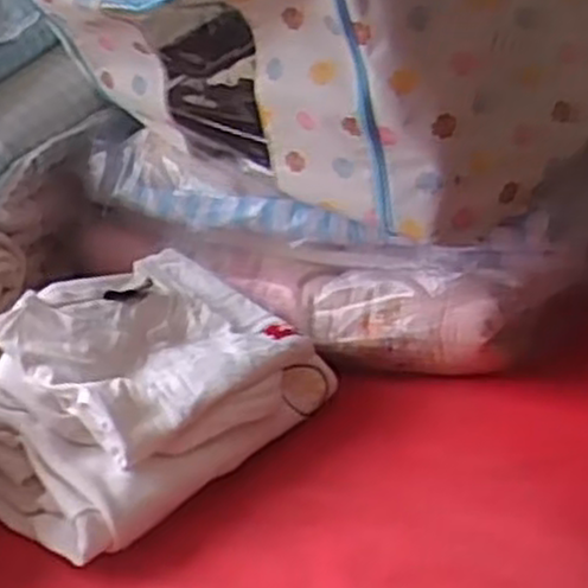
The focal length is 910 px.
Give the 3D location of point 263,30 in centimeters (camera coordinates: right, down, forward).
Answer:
(-2.8, -24.2, 82.1)

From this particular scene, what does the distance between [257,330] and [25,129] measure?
13.80 inches

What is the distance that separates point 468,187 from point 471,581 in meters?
0.321

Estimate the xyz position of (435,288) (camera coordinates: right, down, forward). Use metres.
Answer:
(0.137, -0.006, 0.901)

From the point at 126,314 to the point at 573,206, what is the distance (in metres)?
0.439

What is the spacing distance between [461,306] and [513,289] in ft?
0.171

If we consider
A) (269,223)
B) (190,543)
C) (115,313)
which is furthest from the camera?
(269,223)

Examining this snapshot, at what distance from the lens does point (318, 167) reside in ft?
2.805

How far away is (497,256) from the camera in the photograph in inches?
35.27

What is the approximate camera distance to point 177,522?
0.776m

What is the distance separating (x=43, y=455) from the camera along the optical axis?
77.2cm

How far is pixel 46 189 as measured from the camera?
41.67 inches

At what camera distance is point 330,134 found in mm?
819

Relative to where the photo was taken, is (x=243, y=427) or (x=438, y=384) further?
(x=438, y=384)

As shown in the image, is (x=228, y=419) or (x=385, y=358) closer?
(x=228, y=419)

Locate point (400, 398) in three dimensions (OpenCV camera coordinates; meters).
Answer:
(0.105, 0.104, 0.932)

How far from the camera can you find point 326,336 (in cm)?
93.7

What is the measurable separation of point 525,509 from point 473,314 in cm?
18.6

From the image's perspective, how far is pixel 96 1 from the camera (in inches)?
32.62

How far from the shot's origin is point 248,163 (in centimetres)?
95.2

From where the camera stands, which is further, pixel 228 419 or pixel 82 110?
pixel 82 110

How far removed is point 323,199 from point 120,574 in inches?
14.91

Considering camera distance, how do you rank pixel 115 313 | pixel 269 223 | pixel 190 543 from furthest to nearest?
pixel 269 223
pixel 115 313
pixel 190 543
